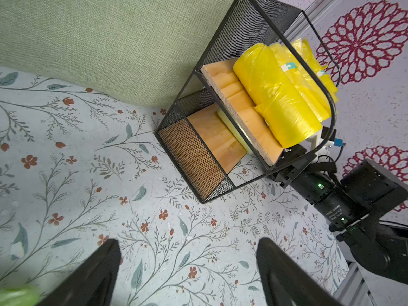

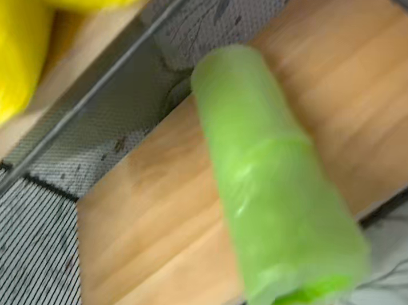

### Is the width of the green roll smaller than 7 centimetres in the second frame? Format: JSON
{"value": true}

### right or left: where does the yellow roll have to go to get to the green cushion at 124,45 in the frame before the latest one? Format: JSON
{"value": "left"}

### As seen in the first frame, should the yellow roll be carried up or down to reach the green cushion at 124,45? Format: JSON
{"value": "up"}

